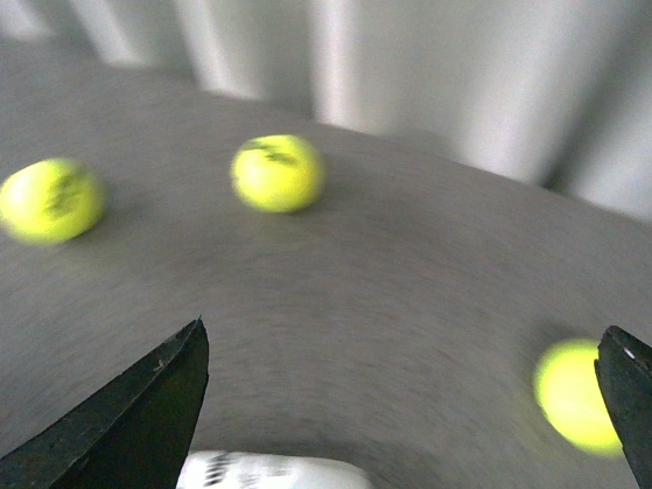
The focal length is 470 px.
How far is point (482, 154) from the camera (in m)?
0.477
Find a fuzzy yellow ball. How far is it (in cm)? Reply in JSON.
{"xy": [278, 168], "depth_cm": 38.3}
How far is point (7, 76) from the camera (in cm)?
55.6
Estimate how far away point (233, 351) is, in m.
0.355
